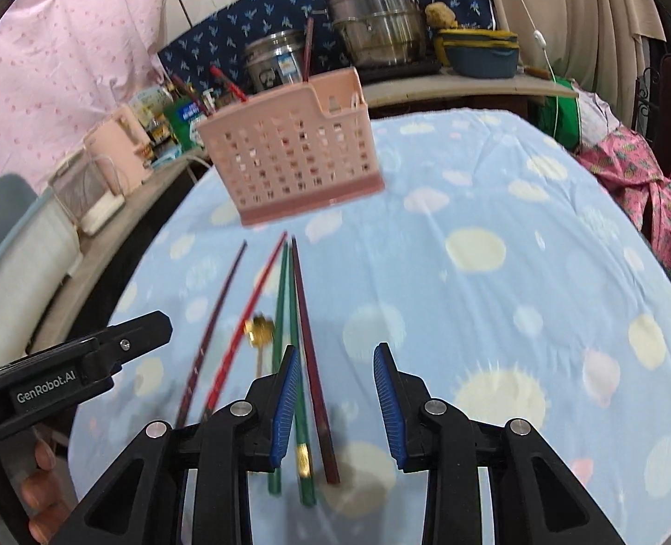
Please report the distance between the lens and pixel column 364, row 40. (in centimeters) 62.3 centimeters
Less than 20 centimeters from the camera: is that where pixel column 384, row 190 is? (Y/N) N
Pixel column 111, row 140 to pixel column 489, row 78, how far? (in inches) 41.1 inches
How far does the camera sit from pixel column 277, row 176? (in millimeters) 305 millimeters
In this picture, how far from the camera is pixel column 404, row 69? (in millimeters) 664 millimeters
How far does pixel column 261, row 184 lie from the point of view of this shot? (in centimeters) 31.2 centimeters
